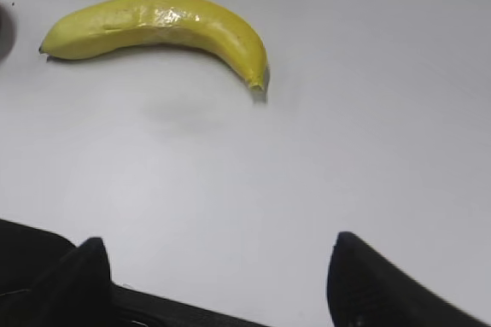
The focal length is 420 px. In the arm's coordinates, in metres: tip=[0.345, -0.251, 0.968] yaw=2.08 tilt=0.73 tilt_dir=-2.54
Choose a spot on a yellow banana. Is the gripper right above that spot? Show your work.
Yellow banana: pixel (186, 20)
Going straight down, the gripper lands at: (239, 295)
Gap right in the picture ≈ -0.032 m
Gap up in the picture ≈ 0.195 m
Picture right, in the arm's axes = (cos(yaw), sin(yaw)) = (cos(2.08), sin(2.08)) = (-0.487, 0.873)
Picture up, in the arm's axes = (-sin(yaw), cos(yaw)) = (-0.873, -0.487)
Move = gap right × picture right + gap up × picture up = -0.032 × (-0.487, 0.873) + 0.195 × (-0.873, -0.487) = (-0.155, -0.123) m
New position = tip + move = (0.345, -0.251) + (-0.155, -0.123) = (0.190, -0.374) m
Distance to move = √((-0.155)² + (-0.123)²) = 0.198 m
Lined up (within 0.02 m)? 0.198 ≥ 0.02, so no
